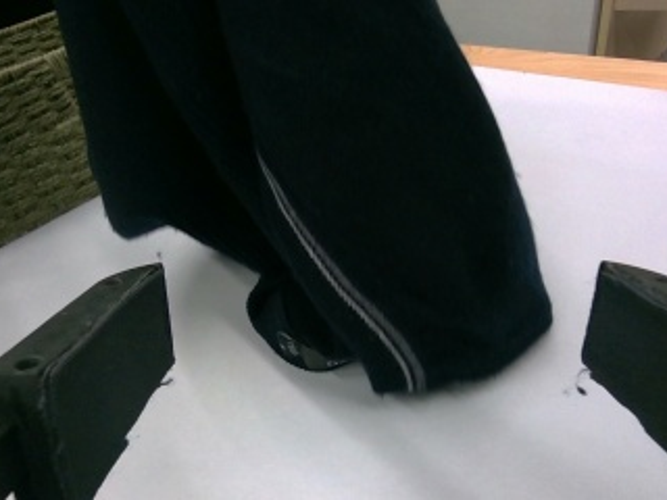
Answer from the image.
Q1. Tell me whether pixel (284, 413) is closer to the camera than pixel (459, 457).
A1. No.

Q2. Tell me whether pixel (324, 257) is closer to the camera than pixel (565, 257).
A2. Yes.

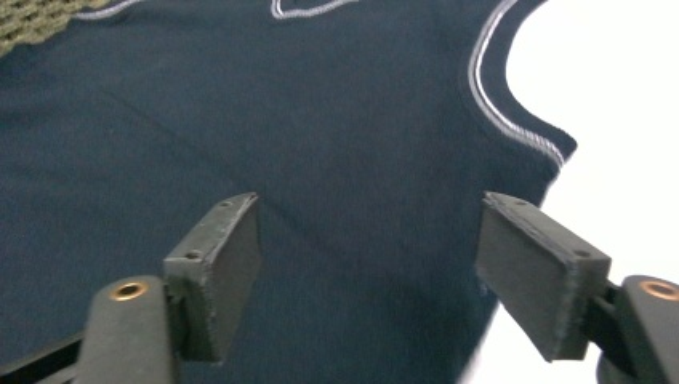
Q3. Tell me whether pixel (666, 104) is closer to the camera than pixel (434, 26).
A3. Yes.

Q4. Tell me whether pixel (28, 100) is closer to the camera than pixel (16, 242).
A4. No.

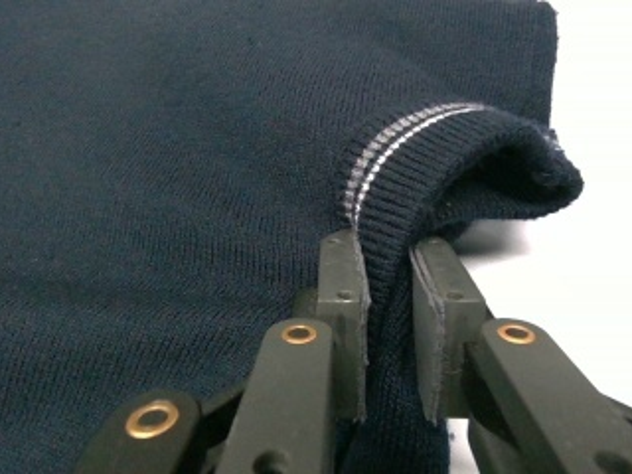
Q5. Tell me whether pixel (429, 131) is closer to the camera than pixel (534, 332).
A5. No.

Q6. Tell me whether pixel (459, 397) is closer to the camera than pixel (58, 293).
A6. Yes.

